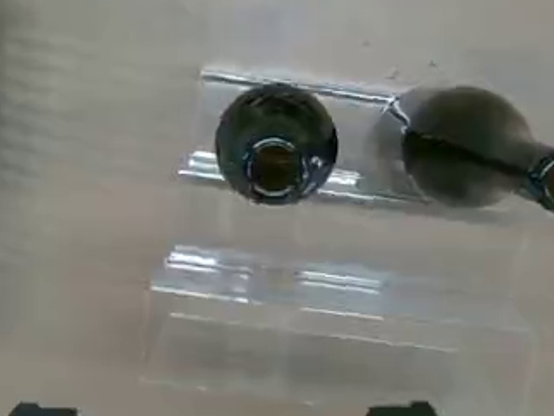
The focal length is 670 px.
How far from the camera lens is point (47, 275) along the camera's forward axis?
2.077 feet

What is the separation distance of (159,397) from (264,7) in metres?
0.39

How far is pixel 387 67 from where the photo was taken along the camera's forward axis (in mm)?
606

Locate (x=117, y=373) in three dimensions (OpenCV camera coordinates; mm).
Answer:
(-155, 162, 647)

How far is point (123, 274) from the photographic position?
632 mm

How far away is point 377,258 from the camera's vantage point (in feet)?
2.07

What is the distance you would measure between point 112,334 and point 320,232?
0.733 ft

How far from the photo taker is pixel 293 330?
64.0 cm

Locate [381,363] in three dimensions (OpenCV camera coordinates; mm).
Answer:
(100, 151, 644)

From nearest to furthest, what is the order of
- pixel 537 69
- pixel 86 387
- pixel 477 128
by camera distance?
pixel 477 128 → pixel 537 69 → pixel 86 387

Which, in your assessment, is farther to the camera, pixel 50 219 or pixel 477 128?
pixel 50 219

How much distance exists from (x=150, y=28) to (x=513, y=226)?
38.2 centimetres

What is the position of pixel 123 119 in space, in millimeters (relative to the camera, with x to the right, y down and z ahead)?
(-142, -82, 613)

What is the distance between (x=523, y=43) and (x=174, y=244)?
14.56 inches

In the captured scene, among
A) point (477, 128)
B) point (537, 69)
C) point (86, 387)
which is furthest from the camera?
point (86, 387)

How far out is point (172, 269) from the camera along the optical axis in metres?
0.63

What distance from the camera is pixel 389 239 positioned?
62.7cm

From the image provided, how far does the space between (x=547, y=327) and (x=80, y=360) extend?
0.45 metres

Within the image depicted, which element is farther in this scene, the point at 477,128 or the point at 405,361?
the point at 405,361

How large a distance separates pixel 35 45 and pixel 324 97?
268 mm

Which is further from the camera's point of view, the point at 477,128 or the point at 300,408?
the point at 300,408

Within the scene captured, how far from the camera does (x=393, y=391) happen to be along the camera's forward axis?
2.125ft

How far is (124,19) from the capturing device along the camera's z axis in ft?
1.97
